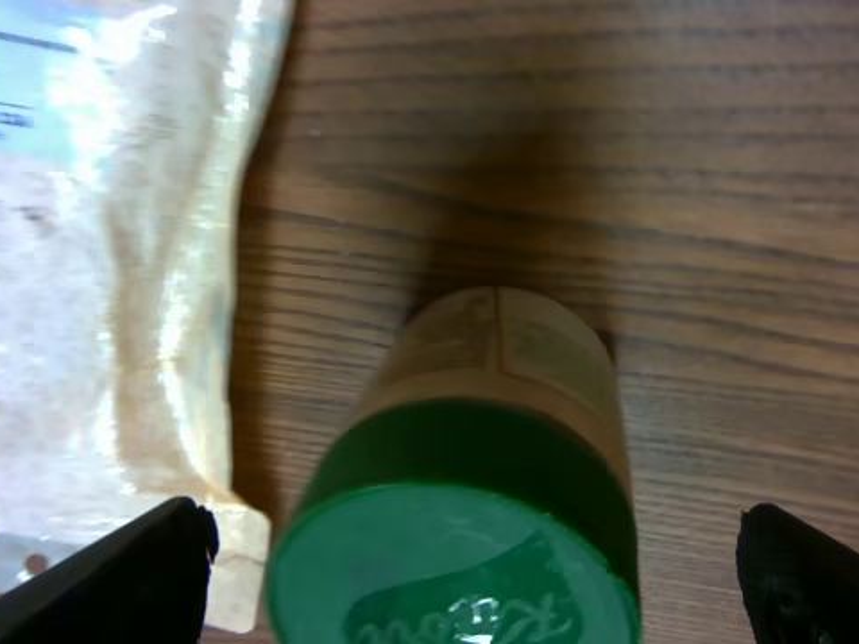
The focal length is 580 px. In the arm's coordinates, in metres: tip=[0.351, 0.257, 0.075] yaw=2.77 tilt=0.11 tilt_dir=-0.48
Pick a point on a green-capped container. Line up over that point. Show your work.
Green-capped container: pixel (459, 542)
Spot straight below the gripper: (485, 532)
Error right in the picture ≈ -0.004 m
Error up in the picture ≈ 0.004 m
Picture right, in the arm's axes = (cos(yaw), sin(yaw)) = (cos(2.77), sin(2.77)) = (-0.932, 0.363)
Picture up, in the arm's axes = (-sin(yaw), cos(yaw)) = (-0.363, -0.932)
Move = error right · picture right + error up · picture up = -0.004 · (-0.932, 0.363) + 0.004 · (-0.363, -0.932) = (0.002, -0.005) m
Target = tip + move = (0.351, 0.257) + (0.002, -0.005) = (0.353, 0.252) m
Distance to move = √(0.002² + (-0.005)²) = 0.005 m
Lined up before moving (within 0.02 m)? 0.005 < 0.02, so yes
